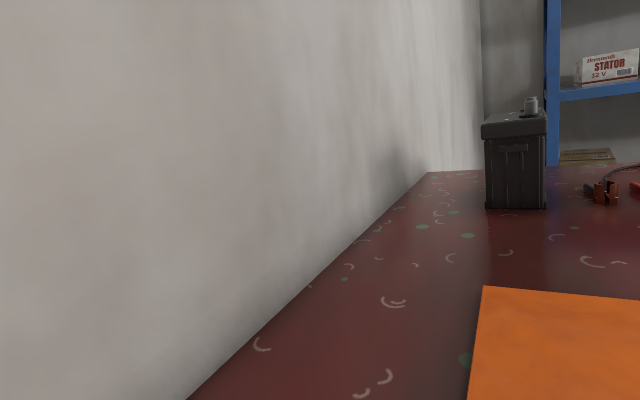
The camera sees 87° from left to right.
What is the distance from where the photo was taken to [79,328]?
6.93 inches

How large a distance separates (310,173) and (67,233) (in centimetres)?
22.8

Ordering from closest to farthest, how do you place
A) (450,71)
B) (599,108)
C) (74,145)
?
(74,145) < (450,71) < (599,108)

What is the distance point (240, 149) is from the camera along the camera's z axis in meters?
0.28

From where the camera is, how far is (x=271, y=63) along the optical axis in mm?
308

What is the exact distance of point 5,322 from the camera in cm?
15.1

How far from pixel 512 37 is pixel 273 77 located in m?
1.69

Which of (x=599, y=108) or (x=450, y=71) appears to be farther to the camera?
(x=599, y=108)

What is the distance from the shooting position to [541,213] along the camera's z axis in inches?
17.15

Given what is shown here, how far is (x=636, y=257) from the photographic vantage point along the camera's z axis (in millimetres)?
305

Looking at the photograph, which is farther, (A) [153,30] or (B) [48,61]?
(A) [153,30]

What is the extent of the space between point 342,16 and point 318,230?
0.885 feet

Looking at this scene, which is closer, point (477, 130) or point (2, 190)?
point (2, 190)

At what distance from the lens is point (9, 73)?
0.502 ft

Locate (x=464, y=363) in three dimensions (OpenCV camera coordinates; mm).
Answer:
(93, 106, 220)

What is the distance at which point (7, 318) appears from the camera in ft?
0.50

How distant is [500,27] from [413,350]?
5.900 ft

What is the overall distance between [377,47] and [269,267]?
39.1cm

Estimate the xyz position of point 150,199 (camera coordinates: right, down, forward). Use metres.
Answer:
(-0.104, 0.000, 0.209)

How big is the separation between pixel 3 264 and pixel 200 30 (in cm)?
18.3

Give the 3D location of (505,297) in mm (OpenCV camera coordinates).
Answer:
(143, 75, 263)

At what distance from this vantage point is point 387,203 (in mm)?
556

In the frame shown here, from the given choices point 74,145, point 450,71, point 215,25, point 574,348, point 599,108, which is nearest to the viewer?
point 74,145
